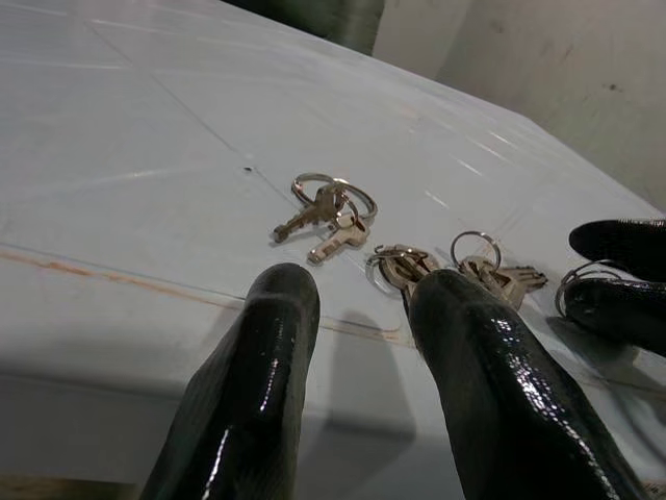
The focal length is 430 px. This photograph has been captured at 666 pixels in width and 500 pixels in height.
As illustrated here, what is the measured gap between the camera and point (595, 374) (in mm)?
169

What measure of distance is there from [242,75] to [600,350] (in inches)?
12.04

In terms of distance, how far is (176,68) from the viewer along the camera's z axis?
29.2 centimetres

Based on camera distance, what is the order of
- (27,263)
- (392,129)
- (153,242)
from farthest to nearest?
(392,129), (153,242), (27,263)

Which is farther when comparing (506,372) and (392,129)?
(392,129)

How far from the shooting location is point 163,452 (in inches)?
2.39

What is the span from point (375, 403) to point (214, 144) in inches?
5.98

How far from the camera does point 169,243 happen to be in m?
0.136

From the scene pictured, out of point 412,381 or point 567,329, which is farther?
point 567,329

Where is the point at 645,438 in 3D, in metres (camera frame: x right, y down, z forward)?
(0.105, 0.064, 0.147)

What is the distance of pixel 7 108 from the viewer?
16.7 centimetres

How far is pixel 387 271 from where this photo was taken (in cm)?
16.5

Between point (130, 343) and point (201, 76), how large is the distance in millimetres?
248

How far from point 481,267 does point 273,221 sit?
0.096 metres

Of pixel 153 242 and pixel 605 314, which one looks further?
pixel 605 314

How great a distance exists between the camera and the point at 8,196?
0.126m

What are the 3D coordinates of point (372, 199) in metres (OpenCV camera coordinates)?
(0.016, -0.026, 0.215)

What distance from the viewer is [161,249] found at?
0.434ft

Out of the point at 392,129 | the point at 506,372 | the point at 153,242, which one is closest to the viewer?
the point at 506,372

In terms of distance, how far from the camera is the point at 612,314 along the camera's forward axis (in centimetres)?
17.4

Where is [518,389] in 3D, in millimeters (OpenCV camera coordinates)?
(26, 20, 62)

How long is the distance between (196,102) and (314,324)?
0.196 meters

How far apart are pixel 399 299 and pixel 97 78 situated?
0.659 feet
